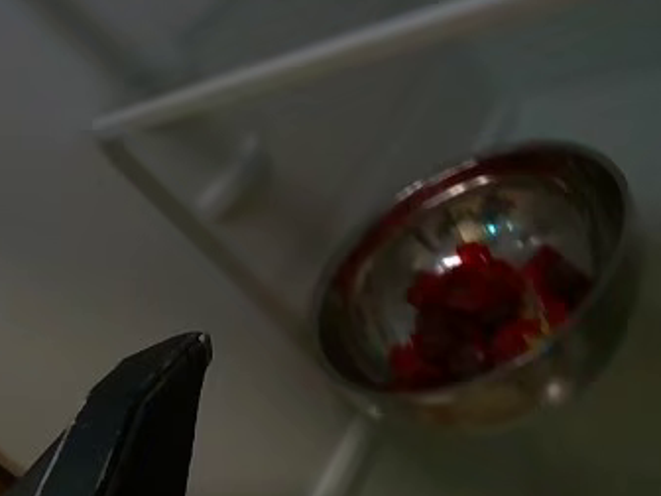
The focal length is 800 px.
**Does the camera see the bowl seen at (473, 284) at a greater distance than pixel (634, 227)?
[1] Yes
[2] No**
1

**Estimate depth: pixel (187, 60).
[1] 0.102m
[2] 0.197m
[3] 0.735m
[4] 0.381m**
4

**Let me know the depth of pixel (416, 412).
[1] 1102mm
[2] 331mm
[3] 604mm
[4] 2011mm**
2

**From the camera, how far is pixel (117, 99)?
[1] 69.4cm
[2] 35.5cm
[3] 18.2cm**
2

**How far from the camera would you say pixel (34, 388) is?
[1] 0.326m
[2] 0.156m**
1

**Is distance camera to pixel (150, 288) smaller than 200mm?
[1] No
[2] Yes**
1

